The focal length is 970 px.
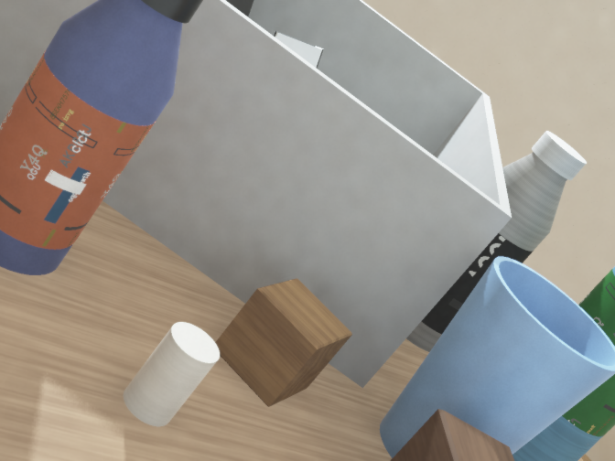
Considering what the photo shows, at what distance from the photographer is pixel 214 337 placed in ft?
1.497

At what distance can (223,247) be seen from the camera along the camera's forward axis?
1.620ft

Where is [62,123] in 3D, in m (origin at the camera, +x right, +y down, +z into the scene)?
(-0.094, -0.041, 0.369)

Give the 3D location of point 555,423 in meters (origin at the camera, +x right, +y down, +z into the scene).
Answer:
(0.138, 0.107, 0.539)

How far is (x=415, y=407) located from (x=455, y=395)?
0.024 m

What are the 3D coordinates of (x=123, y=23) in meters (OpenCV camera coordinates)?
(-0.069, -0.078, 0.362)

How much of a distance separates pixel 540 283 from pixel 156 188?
0.198m

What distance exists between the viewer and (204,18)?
45.7 centimetres

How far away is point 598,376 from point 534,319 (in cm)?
4.1

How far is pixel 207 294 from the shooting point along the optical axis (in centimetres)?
48.5

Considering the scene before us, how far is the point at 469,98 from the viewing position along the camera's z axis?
2.442 feet

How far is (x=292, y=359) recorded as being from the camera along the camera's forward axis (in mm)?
428

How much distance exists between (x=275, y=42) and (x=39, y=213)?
0.467 ft

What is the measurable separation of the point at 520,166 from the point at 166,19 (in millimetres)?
275

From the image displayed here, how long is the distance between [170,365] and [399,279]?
159 mm

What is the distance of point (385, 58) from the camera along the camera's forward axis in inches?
29.26

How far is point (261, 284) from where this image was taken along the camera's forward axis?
0.497 m

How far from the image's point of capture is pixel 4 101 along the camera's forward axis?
19.08 inches
